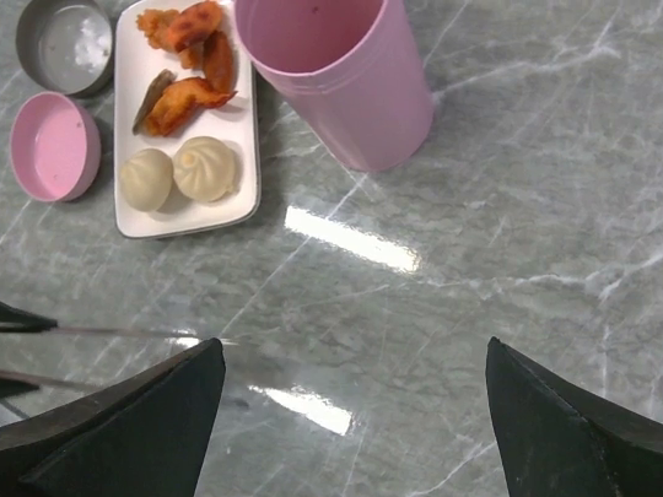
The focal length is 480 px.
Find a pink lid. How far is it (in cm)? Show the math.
Pixel: (50, 145)
Opposite edges: (55, 92), (55, 200)
Size in pixels = 200 - 92 = 108 px
Real size ≈ 11.1 cm
Distance = focal length × real size / size in pixels = 480 × 11.1 / 108 = 49.3 cm
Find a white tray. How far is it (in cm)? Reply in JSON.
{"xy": [183, 226], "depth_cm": 45.0}
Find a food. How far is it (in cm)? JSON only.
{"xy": [182, 98], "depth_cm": 46.0}
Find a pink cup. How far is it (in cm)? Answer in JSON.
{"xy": [335, 74], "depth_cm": 28.3}
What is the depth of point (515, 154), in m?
0.398
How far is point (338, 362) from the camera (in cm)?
41.6
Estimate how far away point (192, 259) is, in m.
0.468
